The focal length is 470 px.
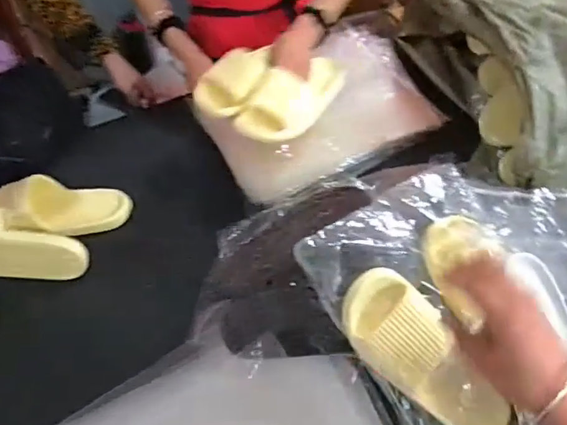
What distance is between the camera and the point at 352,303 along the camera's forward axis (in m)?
0.578

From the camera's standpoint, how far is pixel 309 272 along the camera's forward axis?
55.3cm

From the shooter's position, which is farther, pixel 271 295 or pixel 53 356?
pixel 53 356

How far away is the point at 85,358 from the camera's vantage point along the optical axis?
0.774 m

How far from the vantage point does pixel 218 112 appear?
82.9 centimetres

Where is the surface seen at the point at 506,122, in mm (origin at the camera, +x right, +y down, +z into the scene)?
(389, -157, 772)

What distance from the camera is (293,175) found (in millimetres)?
829

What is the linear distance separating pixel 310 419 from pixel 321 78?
0.562 metres

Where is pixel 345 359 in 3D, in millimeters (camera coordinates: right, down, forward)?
(85, 194, 612)

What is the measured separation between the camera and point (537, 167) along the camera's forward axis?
629 mm

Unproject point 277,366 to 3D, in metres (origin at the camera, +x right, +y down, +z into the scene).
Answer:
(-0.004, 0.201, 0.616)

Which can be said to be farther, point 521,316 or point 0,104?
point 0,104

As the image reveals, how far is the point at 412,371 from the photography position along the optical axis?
1.774 feet

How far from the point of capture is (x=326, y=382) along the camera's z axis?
60.6 cm

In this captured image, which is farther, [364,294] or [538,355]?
[364,294]

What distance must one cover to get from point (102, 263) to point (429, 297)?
0.536 metres

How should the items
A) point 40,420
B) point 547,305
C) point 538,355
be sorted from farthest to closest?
1. point 40,420
2. point 547,305
3. point 538,355

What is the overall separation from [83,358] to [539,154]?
29.54 inches

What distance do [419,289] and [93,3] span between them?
4.366ft

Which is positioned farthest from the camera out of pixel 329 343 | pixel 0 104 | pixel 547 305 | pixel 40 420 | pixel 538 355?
pixel 0 104

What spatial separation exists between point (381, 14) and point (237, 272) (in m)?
2.069

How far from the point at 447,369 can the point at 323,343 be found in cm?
16.3

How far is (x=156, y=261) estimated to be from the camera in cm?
87.3
